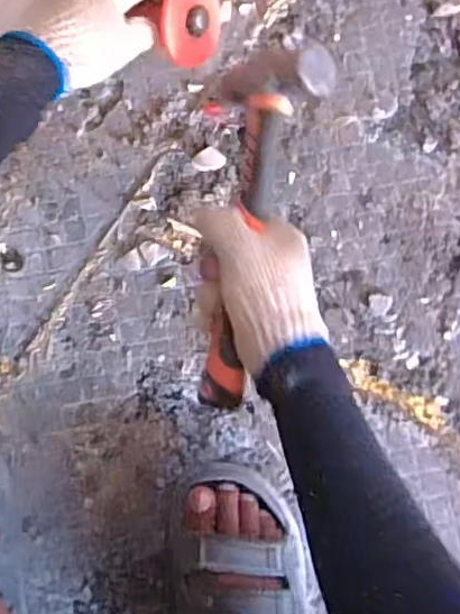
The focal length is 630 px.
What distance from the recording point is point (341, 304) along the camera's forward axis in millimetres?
631

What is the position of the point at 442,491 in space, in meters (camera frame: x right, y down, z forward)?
(0.191, 0.162, 0.657)

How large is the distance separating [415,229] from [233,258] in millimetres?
250

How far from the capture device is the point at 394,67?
61.8 centimetres

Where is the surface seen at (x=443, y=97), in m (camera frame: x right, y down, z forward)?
(0.209, -0.209, 0.626)

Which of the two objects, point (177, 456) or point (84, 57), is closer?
point (84, 57)

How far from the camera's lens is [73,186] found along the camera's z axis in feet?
1.96

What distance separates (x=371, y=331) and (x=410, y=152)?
177 millimetres

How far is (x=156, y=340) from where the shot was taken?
61.8 centimetres

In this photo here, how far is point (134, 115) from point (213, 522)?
1.247 ft

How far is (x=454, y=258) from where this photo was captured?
63.8 cm

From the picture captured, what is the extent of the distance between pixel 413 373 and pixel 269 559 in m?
0.21

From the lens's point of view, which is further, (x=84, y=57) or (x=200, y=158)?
(x=200, y=158)

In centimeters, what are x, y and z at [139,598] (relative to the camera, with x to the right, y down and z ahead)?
(-8.5, 25.3, 61.3)

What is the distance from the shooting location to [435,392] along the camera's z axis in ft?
2.13

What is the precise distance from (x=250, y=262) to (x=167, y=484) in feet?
0.88

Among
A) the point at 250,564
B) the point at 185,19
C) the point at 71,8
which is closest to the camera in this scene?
the point at 71,8

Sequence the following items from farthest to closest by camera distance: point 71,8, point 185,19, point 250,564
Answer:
point 250,564 > point 185,19 > point 71,8

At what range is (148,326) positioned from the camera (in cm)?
61.6

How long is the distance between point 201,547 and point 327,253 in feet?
0.94

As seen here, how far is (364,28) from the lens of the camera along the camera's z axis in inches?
24.03

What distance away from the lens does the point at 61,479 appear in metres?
0.61

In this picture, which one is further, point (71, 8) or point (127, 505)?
point (127, 505)
